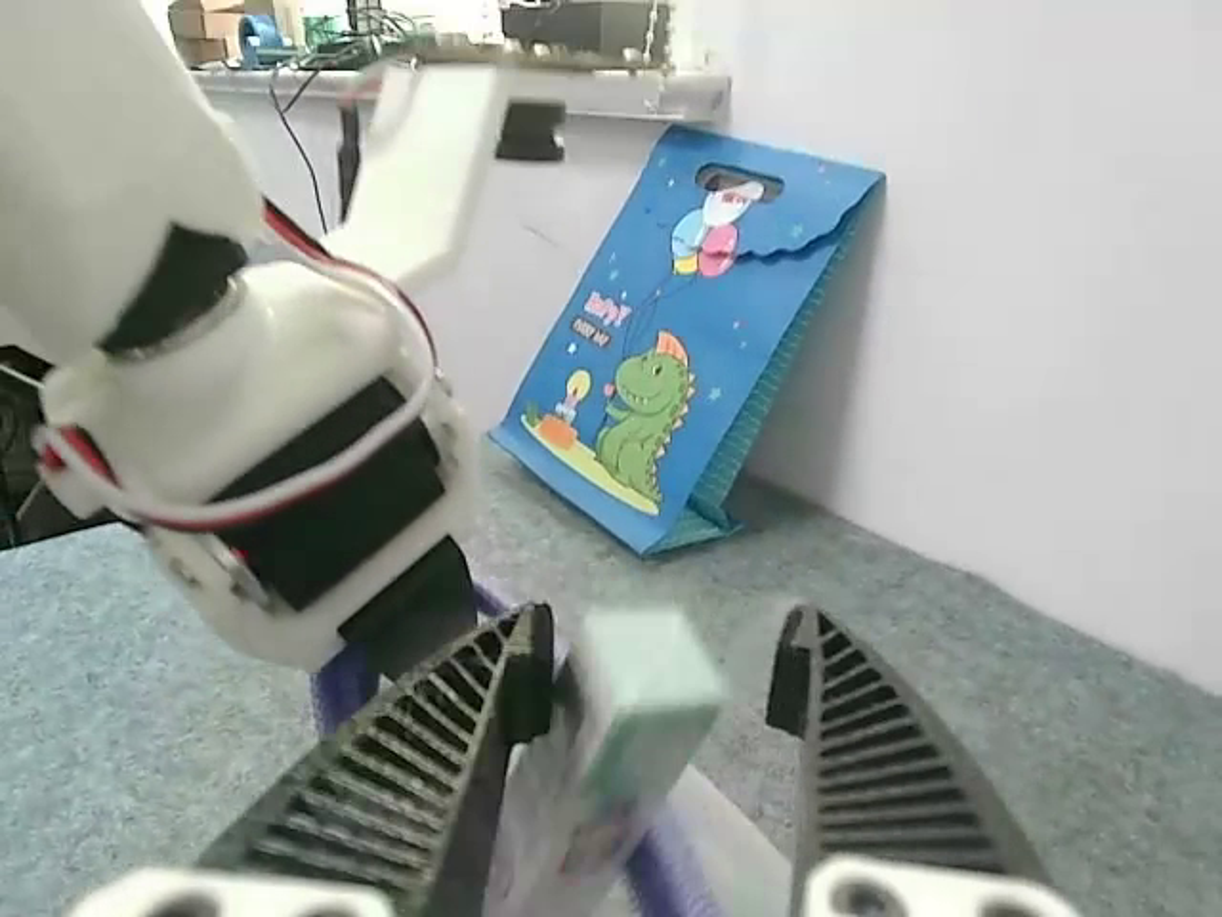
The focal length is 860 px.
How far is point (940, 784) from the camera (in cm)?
8.9
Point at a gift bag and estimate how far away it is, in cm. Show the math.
Position in the image: (646, 392)
Edge pixels: (596, 521), (753, 145)
Size in pixels = √((753 − 596)² + (521 − 145)²) = 407 px
Real size ≈ 26.8 cm
Depth = focal length × real size / size in pixels = 860 × 26.8 / 407 = 56.6 cm
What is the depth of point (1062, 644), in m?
0.466
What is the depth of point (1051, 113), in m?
0.432
